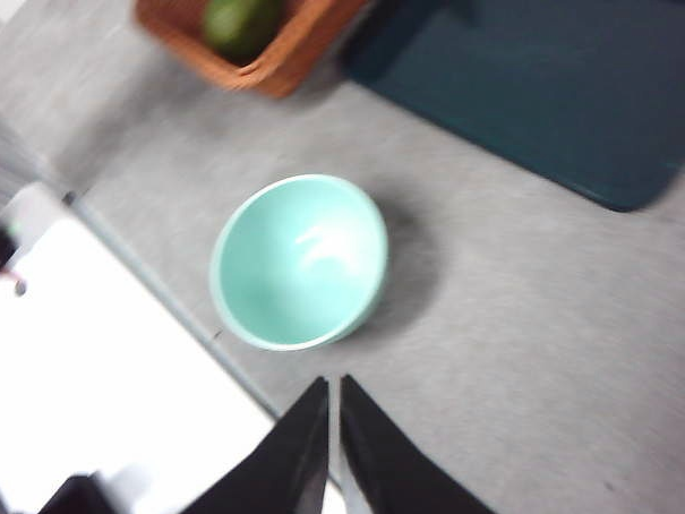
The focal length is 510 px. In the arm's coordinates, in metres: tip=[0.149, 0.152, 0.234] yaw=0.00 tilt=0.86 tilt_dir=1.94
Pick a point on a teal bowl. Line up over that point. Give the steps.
Teal bowl: at (301, 251)
Where the gripper would land: (468, 454)
Error right in the picture ≈ -0.107 m
Error up in the picture ≈ 0.146 m
Picture right, in the arm's axes = (cos(yaw), sin(yaw)) = (cos(0.00), sin(0.00)) = (1.000, 0.000)
Picture up, in the arm's axes = (-sin(yaw), cos(yaw)) = (0.000, 1.000)
Move = error right * picture right + error up * picture up = -0.107 * (1.000, 0.000) + 0.146 * (0.000, 1.000) = (-0.107, 0.146) m
Target = tip + move = (0.149, 0.152) + (-0.107, 0.146) = (0.042, 0.298) m
Length of the move = sqrt((-0.107)^2 + 0.146^2) = 0.181 m
Lined up to begin with (within 0.02 m)? 0.181 >= 0.02, so no
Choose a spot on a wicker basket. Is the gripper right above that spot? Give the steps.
Wicker basket: at (314, 22)
Where the gripper would land: (468, 454)
Error right in the picture ≈ -0.072 m
Error up in the picture ≈ 0.301 m
Picture right, in the arm's axes = (cos(yaw), sin(yaw)) = (cos(0.00), sin(0.00)) = (1.000, 0.000)
Picture up, in the arm's axes = (-sin(yaw), cos(yaw)) = (0.000, 1.000)
Move = error right * picture right + error up * picture up = -0.072 * (1.000, 0.000) + 0.301 * (0.000, 1.000) = (-0.072, 0.301) m
Target = tip + move = (0.149, 0.152) + (-0.072, 0.301) = (0.077, 0.453) m
Length of the move = sqrt((-0.072)^2 + 0.301^2) = 0.309 m
Lined up (within 0.02 m)? 0.309 >= 0.02, so no
